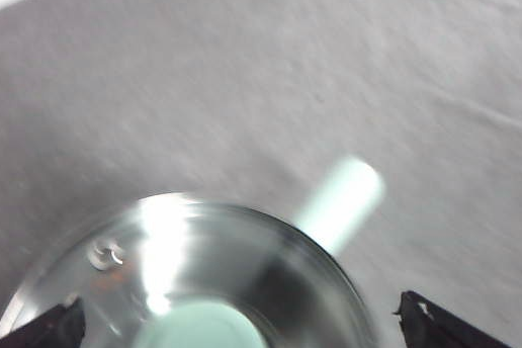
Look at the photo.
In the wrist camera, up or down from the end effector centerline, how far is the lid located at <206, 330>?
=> I'd say 29 mm down.
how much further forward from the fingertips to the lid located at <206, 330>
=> About 29 mm along the axis.
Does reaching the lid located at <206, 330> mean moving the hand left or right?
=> Left, no doubt.
